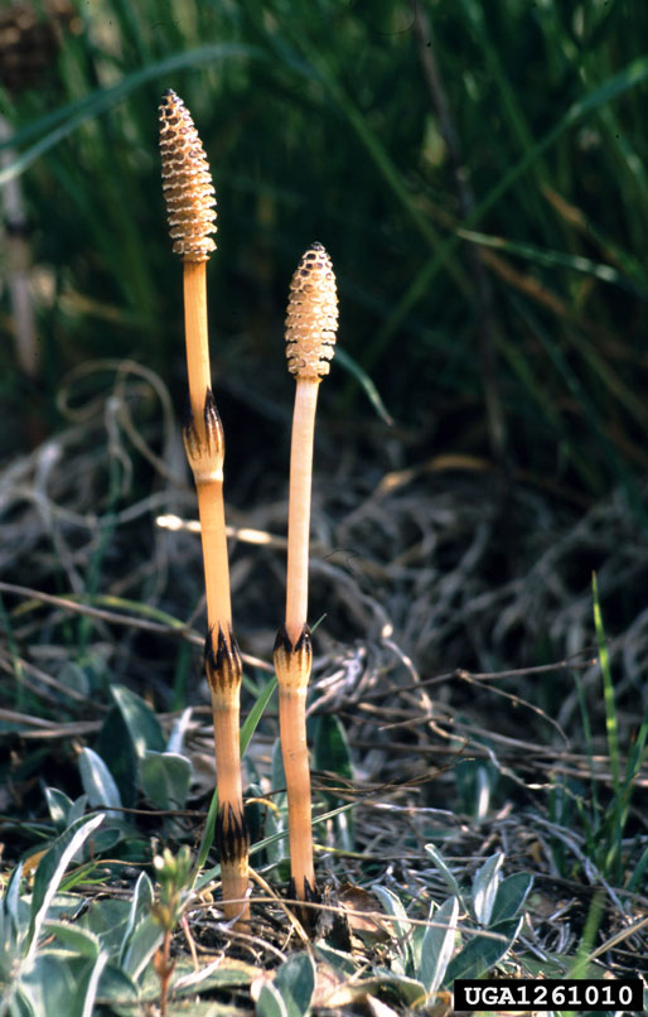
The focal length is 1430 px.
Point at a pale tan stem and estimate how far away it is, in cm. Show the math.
Location: (299, 506)
Opposite edges: (294, 642), (306, 377)
Apparent size = sqrt((306 - 294)^2 + (642 - 377)^2) = 265 px
Actual size: about 5.2 cm
Distance = focal length * actual size / apparent size = 1430 * 5.2 / 265 = 28.1 cm
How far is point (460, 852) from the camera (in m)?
0.365
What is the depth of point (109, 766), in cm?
35.8
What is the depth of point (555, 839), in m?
0.357
